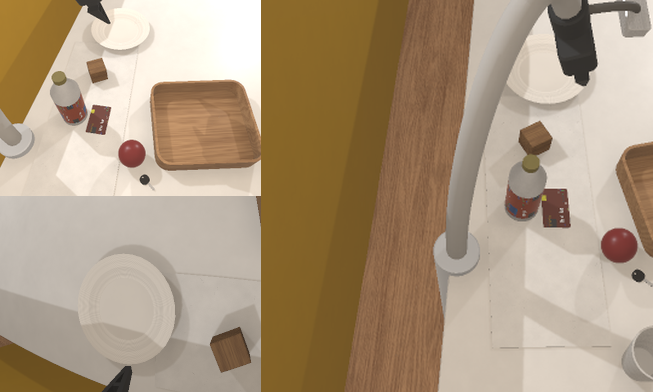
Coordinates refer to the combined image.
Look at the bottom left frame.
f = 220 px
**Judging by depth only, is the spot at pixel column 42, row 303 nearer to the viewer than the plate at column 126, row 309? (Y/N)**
N.

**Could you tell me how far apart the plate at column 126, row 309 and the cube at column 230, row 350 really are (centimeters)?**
19.8

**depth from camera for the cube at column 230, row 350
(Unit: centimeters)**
28.3

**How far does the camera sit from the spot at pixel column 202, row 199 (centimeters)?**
33.7

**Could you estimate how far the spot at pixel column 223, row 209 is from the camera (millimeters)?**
322

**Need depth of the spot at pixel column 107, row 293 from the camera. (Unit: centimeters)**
42.0

